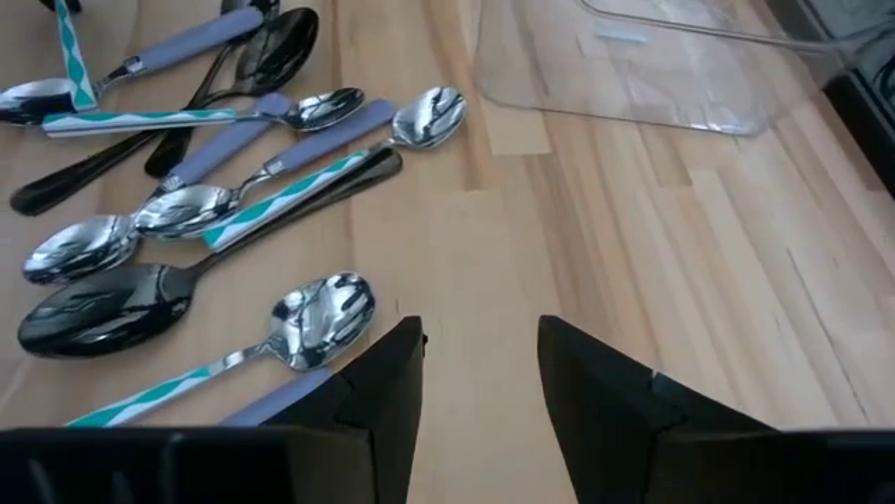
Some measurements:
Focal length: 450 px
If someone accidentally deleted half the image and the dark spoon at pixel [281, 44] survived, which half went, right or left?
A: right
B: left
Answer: A
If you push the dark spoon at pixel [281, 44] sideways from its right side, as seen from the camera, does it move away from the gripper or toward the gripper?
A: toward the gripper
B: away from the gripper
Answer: B
